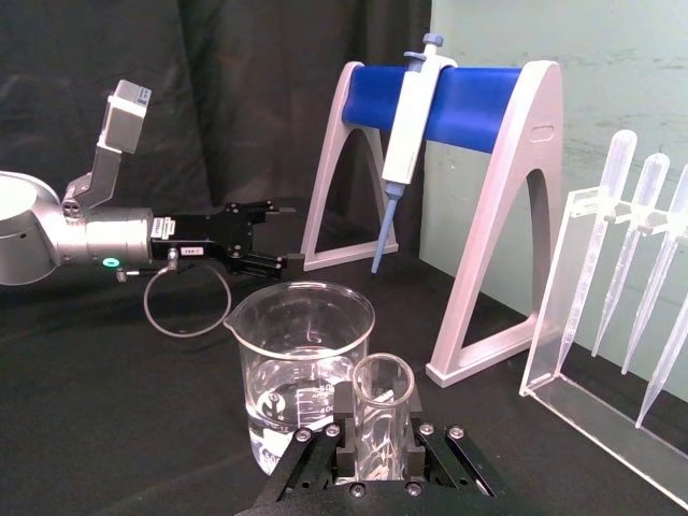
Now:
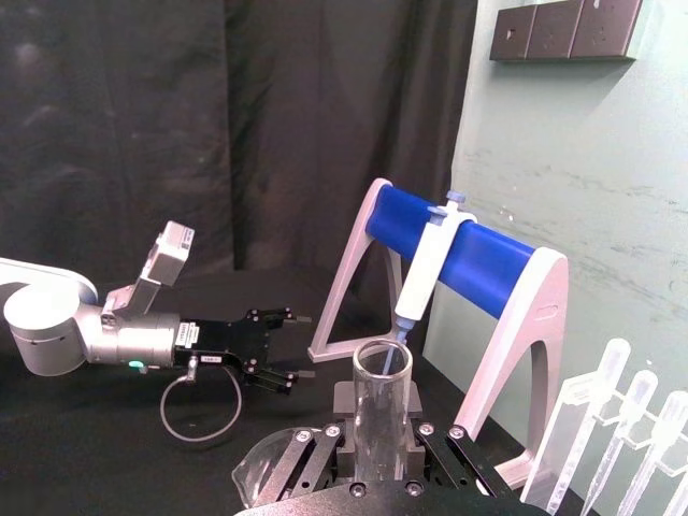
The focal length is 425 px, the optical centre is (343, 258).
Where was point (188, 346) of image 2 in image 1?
[165, 238]
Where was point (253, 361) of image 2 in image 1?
[237, 247]
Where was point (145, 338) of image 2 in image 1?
[116, 231]
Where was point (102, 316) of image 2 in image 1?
[64, 206]
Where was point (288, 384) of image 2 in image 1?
[278, 266]
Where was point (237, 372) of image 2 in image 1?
[222, 266]
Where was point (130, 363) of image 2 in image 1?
[104, 262]
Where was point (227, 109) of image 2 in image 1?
[180, 25]
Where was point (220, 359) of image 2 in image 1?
[202, 250]
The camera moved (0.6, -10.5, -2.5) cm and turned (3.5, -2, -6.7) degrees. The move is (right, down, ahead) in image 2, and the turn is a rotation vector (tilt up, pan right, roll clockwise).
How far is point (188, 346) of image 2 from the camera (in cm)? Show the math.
Same point in image 1: (165, 238)
Lens distortion: small
Corrected for the turn = (165, 238) rotated by (-3.5, 2, 6.7) degrees = (185, 245)
Parallax in y = 245 − 346 = -101 px
Pixels from centre = 245 − 258 = -13 px
Depth = (focal length × move down − pixels from centre × move ahead) / parallax = (425 × (-10.5) − (-13) × (-2.5)) / (-101) = (-4462.5 − 32.5) / (-101) = -4495 / (-101) = 44.5 cm
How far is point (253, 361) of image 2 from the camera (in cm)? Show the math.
Same point in image 1: (237, 247)
Lens distortion: small
Corrected for the turn = (237, 247) rotated by (-3.5, 2, 6.7) degrees = (253, 262)
Parallax in y = 262 − 361 = -99 px
Pixels from centre = 262 − 258 = 4 px
Depth = (focal length × move down − pixels from centre × move ahead) / parallax = (425 × (-10.5) − 4 × (-2.5)) / (-99) = (-4462.5 − (-10)) / (-99) = -4452.5 / (-99) = 45.0 cm
